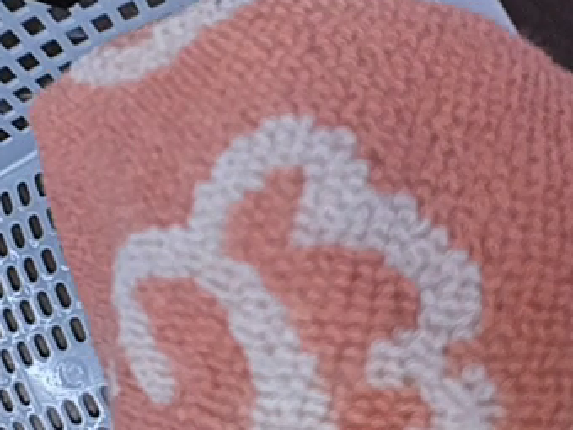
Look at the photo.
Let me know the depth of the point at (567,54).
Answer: 249 mm
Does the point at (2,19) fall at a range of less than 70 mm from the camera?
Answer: no
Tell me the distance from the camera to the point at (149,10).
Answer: 191 mm
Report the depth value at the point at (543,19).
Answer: 251 mm
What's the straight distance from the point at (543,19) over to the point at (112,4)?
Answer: 201 mm
